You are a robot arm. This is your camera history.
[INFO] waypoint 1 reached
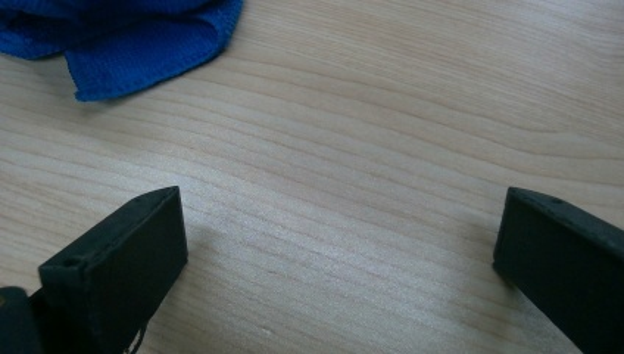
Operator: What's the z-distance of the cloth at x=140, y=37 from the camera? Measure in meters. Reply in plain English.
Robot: 0.134 meters from the camera.
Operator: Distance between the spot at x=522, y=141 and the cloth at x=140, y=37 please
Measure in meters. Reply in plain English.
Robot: Around 0.156 meters.
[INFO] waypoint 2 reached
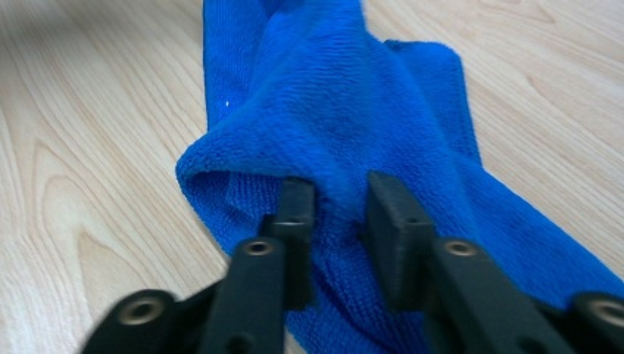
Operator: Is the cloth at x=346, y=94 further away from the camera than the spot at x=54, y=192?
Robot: nope
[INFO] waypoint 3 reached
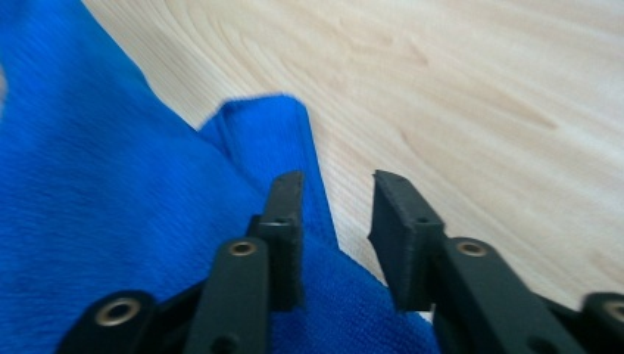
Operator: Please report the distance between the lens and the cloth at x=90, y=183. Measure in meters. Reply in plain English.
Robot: Roughly 0.126 meters.
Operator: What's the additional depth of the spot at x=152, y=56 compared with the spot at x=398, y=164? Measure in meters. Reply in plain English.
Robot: About 0.043 meters further away.
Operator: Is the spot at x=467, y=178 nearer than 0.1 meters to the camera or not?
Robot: nope
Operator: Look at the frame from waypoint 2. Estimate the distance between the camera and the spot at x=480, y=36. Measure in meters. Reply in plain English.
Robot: It's about 0.193 meters away.
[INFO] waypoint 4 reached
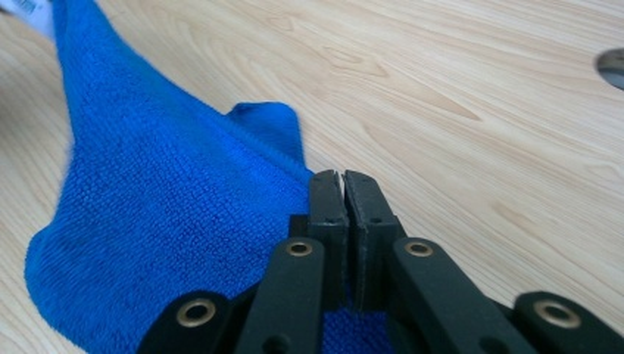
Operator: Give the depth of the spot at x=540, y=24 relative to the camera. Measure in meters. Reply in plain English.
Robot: 0.255 meters, roughly.
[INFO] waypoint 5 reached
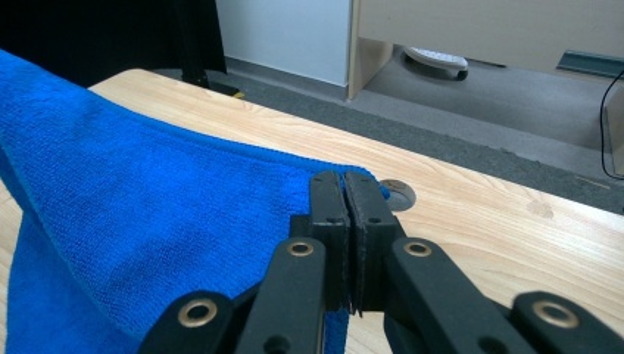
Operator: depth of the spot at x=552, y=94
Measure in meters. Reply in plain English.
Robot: The spot at x=552, y=94 sits about 1.616 meters away.
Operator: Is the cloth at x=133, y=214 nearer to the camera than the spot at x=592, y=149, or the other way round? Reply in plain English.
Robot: The cloth at x=133, y=214 is closer to the camera.
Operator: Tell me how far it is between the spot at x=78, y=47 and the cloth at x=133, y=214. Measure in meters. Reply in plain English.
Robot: Roughly 1.470 meters.
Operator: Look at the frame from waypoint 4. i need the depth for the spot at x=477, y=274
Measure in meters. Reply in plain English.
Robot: It's roughly 0.158 meters from the lens.
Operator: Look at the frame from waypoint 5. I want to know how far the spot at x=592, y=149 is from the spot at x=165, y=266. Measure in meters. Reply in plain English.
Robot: ~1.705 meters
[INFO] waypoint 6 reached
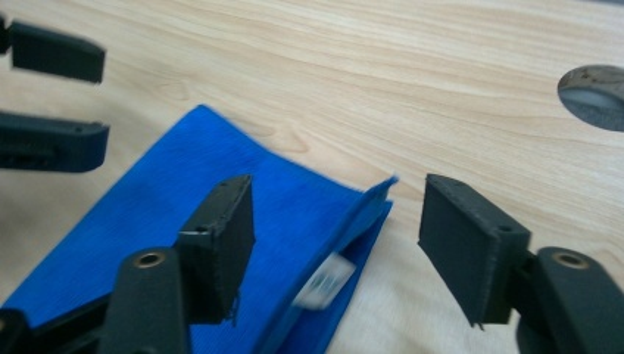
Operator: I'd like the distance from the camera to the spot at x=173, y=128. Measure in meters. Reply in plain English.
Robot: Estimated at 0.189 meters.
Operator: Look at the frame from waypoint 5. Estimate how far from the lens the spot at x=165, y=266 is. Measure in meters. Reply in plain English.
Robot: Looks like 0.117 meters.
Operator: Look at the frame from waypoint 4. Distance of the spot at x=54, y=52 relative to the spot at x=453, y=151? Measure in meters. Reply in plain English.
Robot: I'd say 0.357 meters.
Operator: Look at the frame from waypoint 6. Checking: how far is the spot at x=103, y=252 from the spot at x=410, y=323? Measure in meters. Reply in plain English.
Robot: About 0.153 meters apart.
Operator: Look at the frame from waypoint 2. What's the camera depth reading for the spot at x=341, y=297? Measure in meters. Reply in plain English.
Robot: Estimated at 0.096 meters.
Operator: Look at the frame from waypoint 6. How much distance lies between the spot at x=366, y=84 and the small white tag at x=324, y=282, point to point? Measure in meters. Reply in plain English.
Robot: The distance is about 0.128 meters.
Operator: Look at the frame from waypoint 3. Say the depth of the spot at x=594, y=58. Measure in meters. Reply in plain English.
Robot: Approximately 0.176 meters.
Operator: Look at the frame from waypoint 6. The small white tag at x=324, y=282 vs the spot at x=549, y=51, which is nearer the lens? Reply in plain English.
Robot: Going with the small white tag at x=324, y=282.
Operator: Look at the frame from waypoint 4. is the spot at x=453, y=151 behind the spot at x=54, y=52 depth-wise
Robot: nope
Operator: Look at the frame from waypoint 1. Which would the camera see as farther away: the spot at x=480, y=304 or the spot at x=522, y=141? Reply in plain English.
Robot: That would be the spot at x=522, y=141.
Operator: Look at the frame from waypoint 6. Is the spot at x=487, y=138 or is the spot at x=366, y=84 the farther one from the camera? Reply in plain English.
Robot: The spot at x=366, y=84 is the more distant one.
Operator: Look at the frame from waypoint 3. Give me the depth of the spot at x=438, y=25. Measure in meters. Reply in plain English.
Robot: The camera is 0.194 meters from the spot at x=438, y=25.
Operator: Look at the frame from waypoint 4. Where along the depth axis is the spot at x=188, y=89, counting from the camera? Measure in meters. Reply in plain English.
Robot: 0.252 meters.
